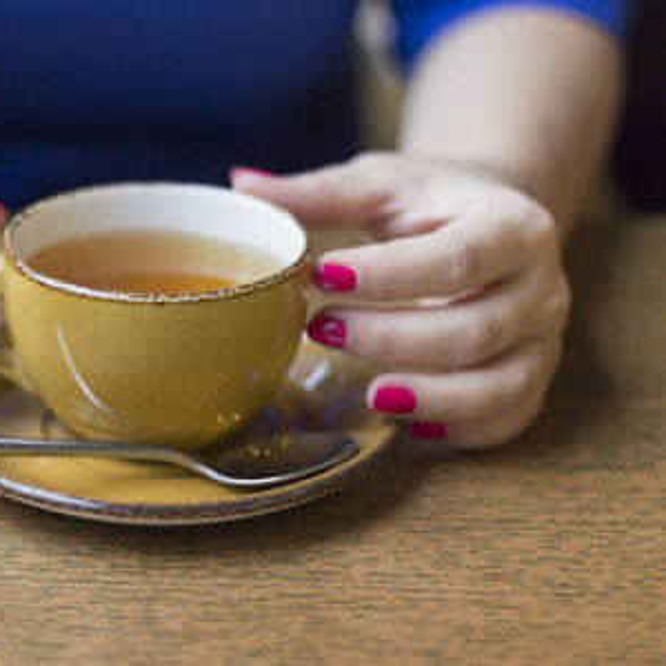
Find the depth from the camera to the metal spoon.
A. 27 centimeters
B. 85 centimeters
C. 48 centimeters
C
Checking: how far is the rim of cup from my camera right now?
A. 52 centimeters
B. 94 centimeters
A
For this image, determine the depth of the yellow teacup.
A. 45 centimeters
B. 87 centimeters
A
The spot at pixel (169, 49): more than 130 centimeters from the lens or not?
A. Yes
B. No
B
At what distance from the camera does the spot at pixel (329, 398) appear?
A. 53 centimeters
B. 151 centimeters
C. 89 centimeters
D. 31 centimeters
A
